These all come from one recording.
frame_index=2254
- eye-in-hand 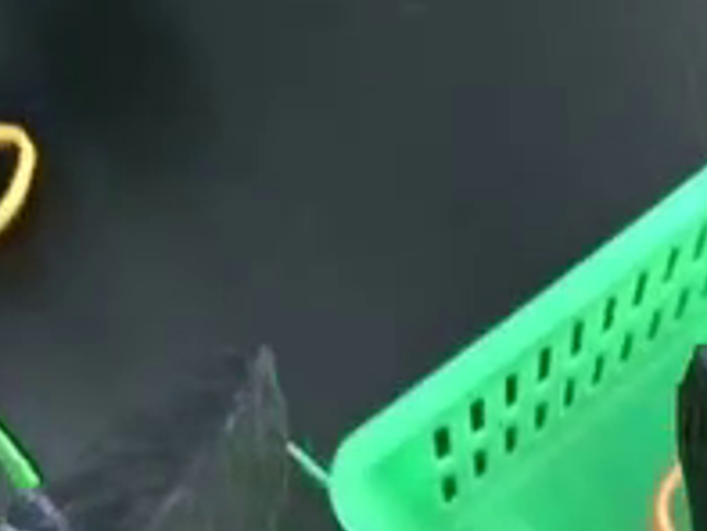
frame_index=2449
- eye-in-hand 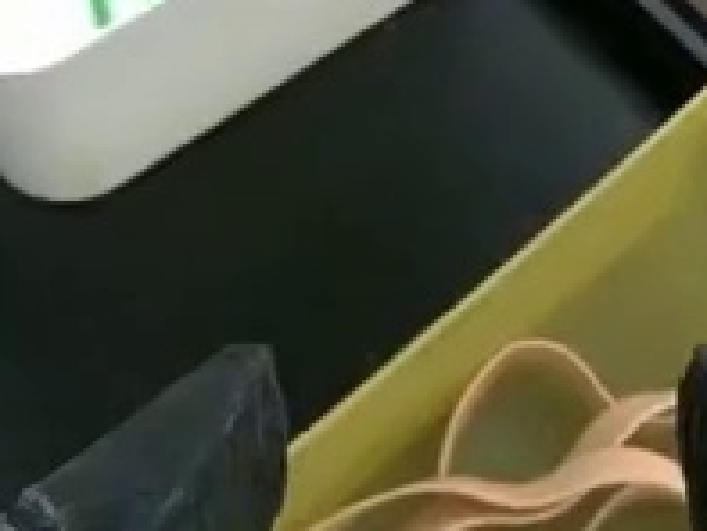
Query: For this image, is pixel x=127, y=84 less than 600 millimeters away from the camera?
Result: yes
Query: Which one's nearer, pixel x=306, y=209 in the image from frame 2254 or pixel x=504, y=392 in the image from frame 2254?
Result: pixel x=504, y=392 in the image from frame 2254
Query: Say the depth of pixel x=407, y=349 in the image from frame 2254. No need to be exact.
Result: 233 millimeters
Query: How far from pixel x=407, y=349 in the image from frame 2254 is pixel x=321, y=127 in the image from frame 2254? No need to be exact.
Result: 52 millimeters
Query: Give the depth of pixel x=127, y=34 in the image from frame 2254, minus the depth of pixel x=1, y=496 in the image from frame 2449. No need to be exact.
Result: -39 millimeters
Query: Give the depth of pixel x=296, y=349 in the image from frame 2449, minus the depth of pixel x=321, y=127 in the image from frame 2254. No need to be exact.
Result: 68 millimeters
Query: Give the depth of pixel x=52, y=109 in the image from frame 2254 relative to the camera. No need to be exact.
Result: 252 millimeters
